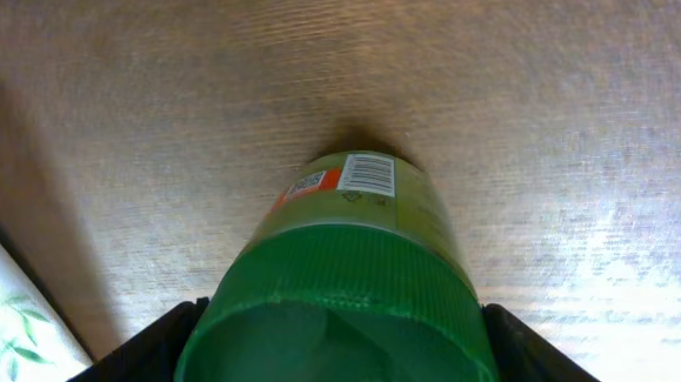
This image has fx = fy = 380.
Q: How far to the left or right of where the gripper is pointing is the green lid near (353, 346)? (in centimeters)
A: 0.4 centimeters to the right.
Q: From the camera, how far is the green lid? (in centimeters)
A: 7.8 centimeters.
